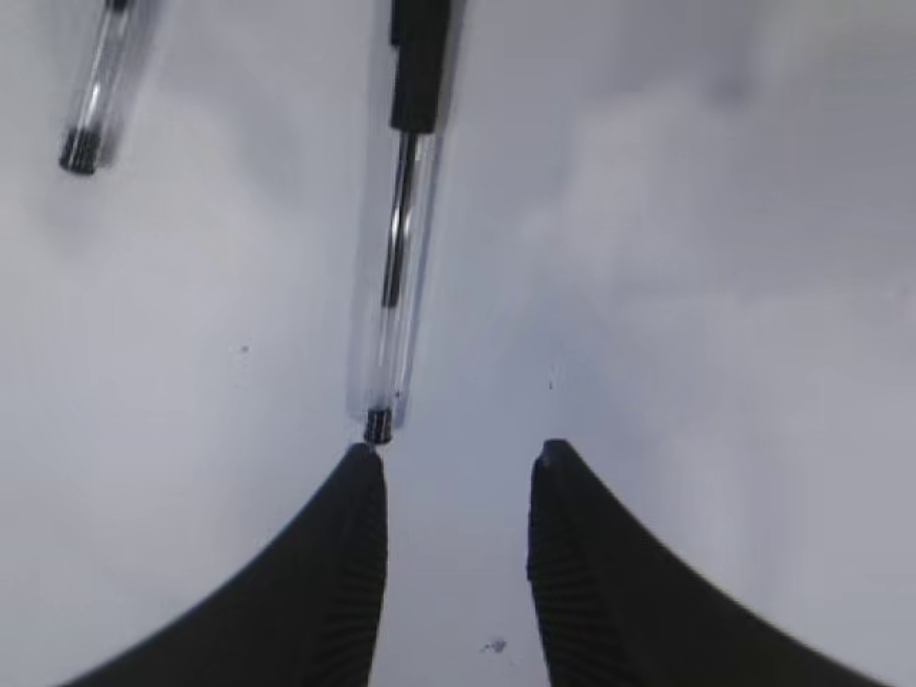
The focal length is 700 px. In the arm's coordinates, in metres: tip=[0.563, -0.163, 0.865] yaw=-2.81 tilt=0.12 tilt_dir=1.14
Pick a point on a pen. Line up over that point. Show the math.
Pen: at (418, 36)
Going straight down, the gripper lands at: (471, 286)
Error right in the image ~ -0.012 m
Error up in the image ~ 0.060 m
Image right, in the arm's axes = (cos(yaw), sin(yaw)) = (cos(-2.81), sin(-2.81)) = (-0.946, -0.326)
Image up, in the arm's axes = (-sin(yaw), cos(yaw)) = (0.326, -0.946)
Move = error right * image right + error up * image up = -0.012 * (-0.946, -0.326) + 0.060 * (0.326, -0.946) = (0.031, -0.053) m
New position = tip + move = (0.563, -0.163) + (0.031, -0.053) = (0.594, -0.216) m
Length of the move = sqrt(0.031**2 + (-0.053)**2) = 0.061 m
Lined up before the move (within 0.02 m)? 0.061 >= 0.02, so no
